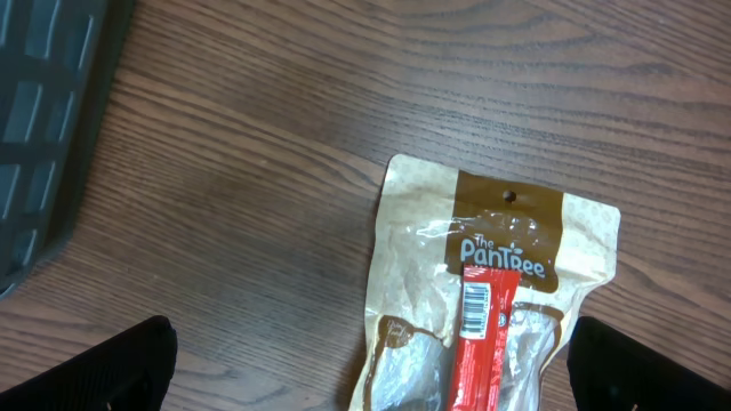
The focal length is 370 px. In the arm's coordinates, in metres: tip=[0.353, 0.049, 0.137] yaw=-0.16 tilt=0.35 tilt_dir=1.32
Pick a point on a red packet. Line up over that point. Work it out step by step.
Red packet: pixel (488, 283)
Where the gripper would land: (357, 234)
Error right in the picture ≈ 0.075 m
Error up in the picture ≈ -0.023 m
Picture right, in the arm's axes = (cos(yaw), sin(yaw)) = (cos(-0.16), sin(-0.16)) = (0.987, -0.159)
Picture up, in the arm's axes = (-sin(yaw), cos(yaw)) = (0.159, 0.987)
Move = error right × picture right + error up × picture up = 0.075 × (0.987, -0.159) + (-0.023) × (0.159, 0.987) = (0.070, -0.035) m
Target = tip + move = (0.353, 0.049) + (0.070, -0.035) = (0.423, 0.014) m
Length of the move = √(0.070² + (-0.035)²) = 0.078 m
Lined up to begin with (within 0.02 m)? 0.078 ≥ 0.02, so no
